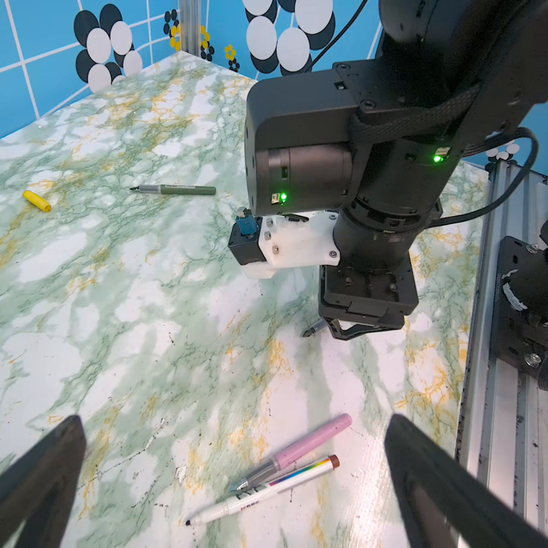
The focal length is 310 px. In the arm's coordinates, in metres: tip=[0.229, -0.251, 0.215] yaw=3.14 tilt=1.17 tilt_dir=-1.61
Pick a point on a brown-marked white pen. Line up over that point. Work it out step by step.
Brown-marked white pen: at (269, 488)
Going straight down, the gripper lands at: (212, 494)
Offset right in the image ≈ 0.045 m
Offset up in the image ≈ 0.002 m
Image right, in the arm's axes = (cos(yaw), sin(yaw)) = (cos(3.14), sin(3.14)) = (-1.000, 0.002)
Image up, in the arm's axes = (-sin(yaw), cos(yaw)) = (-0.002, -1.000)
Move = offset right × image right + offset up × image up = 0.045 × (-1.000, 0.002) + 0.002 × (-0.002, -1.000) = (-0.045, -0.002) m
New position = tip + move = (0.229, -0.251) + (-0.045, -0.002) = (0.184, -0.253) m
Length of the move = √((-0.045)² + (-0.002)²) = 0.045 m
Already lined up (within 0.02 m)? 0.045 ≥ 0.02, so no
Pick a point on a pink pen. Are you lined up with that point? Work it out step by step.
Pink pen: at (308, 443)
Going straight down, the gripper lands at: (212, 494)
Offset right in the image ≈ 0.081 m
Offset up in the image ≈ 0.032 m
Image right, in the arm's axes = (cos(yaw), sin(yaw)) = (cos(3.14), sin(3.14)) = (-1.000, 0.002)
Image up, in the arm's axes = (-sin(yaw), cos(yaw)) = (-0.002, -1.000)
Move = offset right × image right + offset up × image up = 0.081 × (-1.000, 0.002) + 0.032 × (-0.002, -1.000) = (-0.081, -0.032) m
New position = tip + move = (0.229, -0.251) + (-0.081, -0.032) = (0.148, -0.283) m
Length of the move = √((-0.081)² + (-0.032)²) = 0.087 m
Lined up (within 0.02 m)? 0.087 ≥ 0.02, so no
